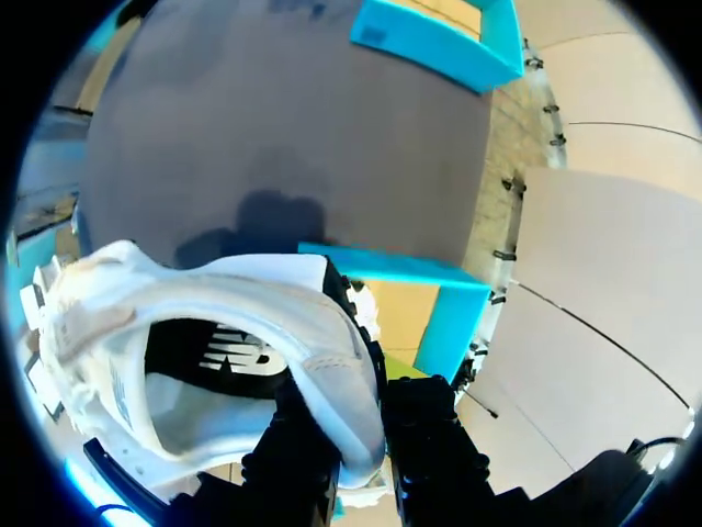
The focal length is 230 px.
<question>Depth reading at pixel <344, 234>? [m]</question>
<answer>Approximately 0.397 meters.</answer>
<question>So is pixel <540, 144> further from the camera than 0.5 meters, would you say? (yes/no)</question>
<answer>Yes.</answer>
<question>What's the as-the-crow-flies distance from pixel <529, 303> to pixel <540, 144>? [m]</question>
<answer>Approximately 1.320 meters.</answer>
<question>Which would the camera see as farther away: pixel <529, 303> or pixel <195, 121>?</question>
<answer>Pixel <529, 303>.</answer>
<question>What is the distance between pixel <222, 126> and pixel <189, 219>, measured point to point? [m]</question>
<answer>Approximately 0.171 meters.</answer>
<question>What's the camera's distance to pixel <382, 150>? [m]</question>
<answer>Approximately 0.364 meters.</answer>
